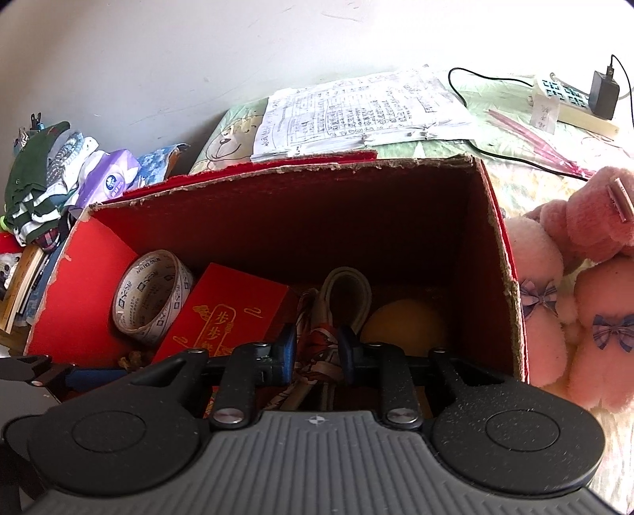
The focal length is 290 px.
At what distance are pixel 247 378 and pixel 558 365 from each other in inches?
7.90

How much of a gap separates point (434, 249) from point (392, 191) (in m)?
0.057

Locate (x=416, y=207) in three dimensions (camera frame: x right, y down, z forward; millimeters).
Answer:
(53, -27, 152)

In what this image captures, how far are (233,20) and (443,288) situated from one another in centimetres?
51.7

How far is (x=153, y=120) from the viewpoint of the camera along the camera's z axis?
543mm

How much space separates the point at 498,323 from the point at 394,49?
0.494 m

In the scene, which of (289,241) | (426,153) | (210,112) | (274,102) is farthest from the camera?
(210,112)

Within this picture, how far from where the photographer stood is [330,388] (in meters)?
0.163

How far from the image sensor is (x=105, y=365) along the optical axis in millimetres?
202

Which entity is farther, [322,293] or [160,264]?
[160,264]

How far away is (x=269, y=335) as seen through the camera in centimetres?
19.0

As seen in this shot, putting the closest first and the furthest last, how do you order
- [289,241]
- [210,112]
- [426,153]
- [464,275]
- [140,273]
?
[464,275]
[289,241]
[140,273]
[426,153]
[210,112]

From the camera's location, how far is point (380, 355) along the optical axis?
0.292ft

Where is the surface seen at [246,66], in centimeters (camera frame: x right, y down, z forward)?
(-13.1, -34.9, 44.9)

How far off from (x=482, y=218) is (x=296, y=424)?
0.363ft

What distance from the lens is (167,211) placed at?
18.5 cm

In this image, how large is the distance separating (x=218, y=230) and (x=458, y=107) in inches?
13.09

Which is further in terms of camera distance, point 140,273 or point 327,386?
point 140,273

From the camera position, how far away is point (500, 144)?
0.295m

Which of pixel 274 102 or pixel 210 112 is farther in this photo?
pixel 210 112

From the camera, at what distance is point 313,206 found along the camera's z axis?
0.542ft

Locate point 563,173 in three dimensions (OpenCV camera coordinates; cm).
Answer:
(28.6, -9.8, 24.5)

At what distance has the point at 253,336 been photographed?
18.8 cm
